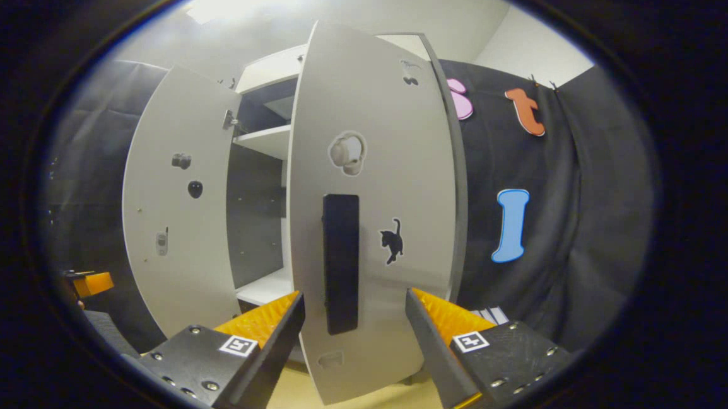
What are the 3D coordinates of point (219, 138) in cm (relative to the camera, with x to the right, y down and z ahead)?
(-33.1, -17.9, 35.6)

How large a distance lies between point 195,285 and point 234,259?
0.154 metres

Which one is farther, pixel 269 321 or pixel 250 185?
pixel 250 185

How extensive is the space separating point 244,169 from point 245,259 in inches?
11.21

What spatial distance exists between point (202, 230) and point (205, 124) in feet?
0.871

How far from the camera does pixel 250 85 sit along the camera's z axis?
1.306ft

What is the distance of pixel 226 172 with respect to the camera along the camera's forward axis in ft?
1.300

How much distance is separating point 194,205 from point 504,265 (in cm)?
99.8

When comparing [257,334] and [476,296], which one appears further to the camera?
[476,296]

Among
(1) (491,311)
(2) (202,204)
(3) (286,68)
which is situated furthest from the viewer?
(1) (491,311)

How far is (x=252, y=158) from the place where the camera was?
0.492 m

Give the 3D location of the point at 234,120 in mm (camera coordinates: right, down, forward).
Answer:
(-319, -246, 392)

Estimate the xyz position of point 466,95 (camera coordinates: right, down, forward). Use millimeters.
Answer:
(426, -507, 639)

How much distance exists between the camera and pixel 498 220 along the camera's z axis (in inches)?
24.82

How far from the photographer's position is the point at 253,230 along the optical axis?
0.512 m

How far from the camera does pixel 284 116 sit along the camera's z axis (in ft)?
2.027

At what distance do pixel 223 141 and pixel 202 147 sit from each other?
2.69 inches

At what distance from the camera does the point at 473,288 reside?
0.651 m

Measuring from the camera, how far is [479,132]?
63.4cm

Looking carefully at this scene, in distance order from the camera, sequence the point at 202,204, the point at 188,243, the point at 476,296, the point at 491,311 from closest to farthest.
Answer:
the point at 188,243 < the point at 202,204 < the point at 491,311 < the point at 476,296

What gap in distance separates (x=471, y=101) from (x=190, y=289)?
1.105m

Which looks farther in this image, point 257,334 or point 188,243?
point 188,243

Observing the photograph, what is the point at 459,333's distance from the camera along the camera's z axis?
79 millimetres
